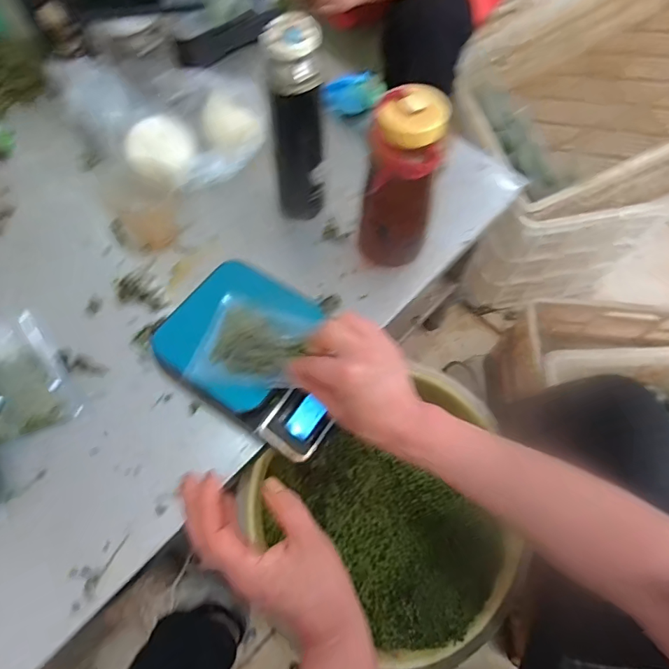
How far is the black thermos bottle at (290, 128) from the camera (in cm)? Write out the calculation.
Opposite edges: (291, 10), (294, 219)
Physical size ≈ 23.6 cm
Apparent size = √((294 - 291)² + (219 - 10)²) = 209 px
Focal length ≈ 460 px
Distance = focal length × physical size / apparent size = 460 × 23.6 / 209 = 51.9 cm
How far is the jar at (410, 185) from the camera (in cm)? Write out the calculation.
Opposite edges: (415, 84), (388, 267)
Physical size ≈ 20.5 cm
Apparent size = √((415 - 388)² + (267 - 84)²) = 185 px
Distance = focal length × physical size / apparent size = 460 × 20.5 / 185 = 51.0 cm
